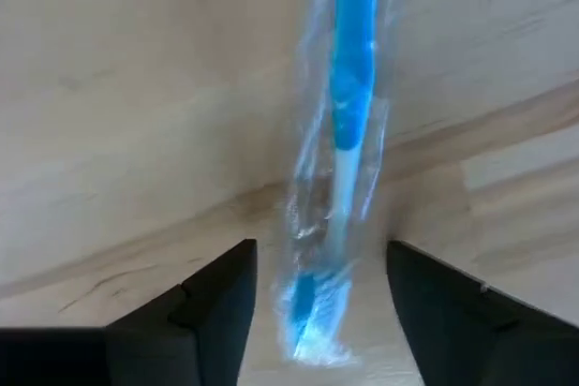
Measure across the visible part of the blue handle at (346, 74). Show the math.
Actual size: about 1.2 cm
Opposite edges: (330, 74), (374, 75)
Size in pixels = sqrt((374 - 330)^2 + (75 - 74)^2) = 44 px
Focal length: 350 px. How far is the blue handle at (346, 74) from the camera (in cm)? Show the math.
Depth = focal length * actual size / size in pixels = 350 * 1.2 / 44 = 9.5 cm
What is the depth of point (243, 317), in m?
0.076
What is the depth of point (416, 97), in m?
0.097
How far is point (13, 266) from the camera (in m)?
0.143
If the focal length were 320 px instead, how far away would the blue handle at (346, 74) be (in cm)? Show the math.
Depth = focal length * actual size / size in pixels = 320 * 1.2 / 44 = 8.7 cm
